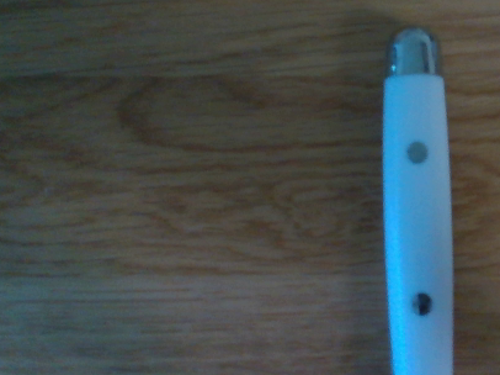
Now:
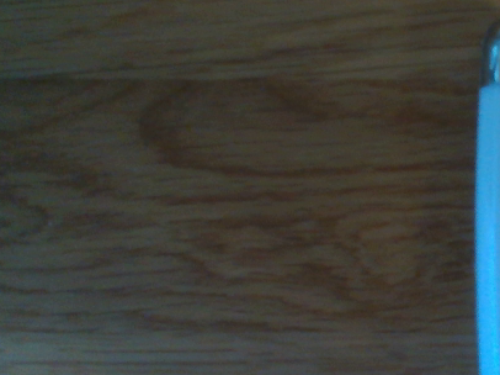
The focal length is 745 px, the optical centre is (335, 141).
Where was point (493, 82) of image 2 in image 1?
[393, 74]
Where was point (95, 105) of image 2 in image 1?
[83, 97]
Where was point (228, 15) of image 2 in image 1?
[190, 27]
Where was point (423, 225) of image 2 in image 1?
[342, 189]
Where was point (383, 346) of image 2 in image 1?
[310, 284]
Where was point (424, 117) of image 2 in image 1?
[343, 105]
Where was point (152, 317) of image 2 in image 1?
[125, 264]
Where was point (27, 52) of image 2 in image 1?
[30, 56]
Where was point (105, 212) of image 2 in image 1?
[89, 181]
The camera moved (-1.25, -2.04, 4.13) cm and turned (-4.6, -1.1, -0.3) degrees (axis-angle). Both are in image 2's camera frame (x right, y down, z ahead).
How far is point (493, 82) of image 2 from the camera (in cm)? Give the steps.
Match in image 1: (393, 74)
Lens distortion: small
Without the rotation = (393, 74) rotated by (4.6, 1.1, 0.3) degrees = (409, 13)
Shift in x = 409 - 493 = -84 px
Pixels from centre = 409 - 335 = 74 px
Depth = (focal length · move right - pixels from centre · move ahead) / shift = (745 · (-1.25) - 74 · 4.13) / (-84) = (-931.25 - 305.62) / (-84) = -1236.87 / (-84) = 14.7 cm
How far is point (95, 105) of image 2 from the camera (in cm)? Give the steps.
Match in image 1: (83, 97)
Lens distortion: small
Without the rotation = (83, 97) rotated by (4.6, 1.1, 0.3) degrees = (97, 36)
Shift in y = 36 - 105 = -69 px
Pixels from centre = 36 - 141 = -105 px
Depth = (focal length · move down - pixels from centre · move ahead) / shift = (745 · (-2.04) - (-105) · 4.13) / (-69) = (-1519.8 - (-433.65)) / (-69) = -1086.15 / (-69) = 15.7 cm
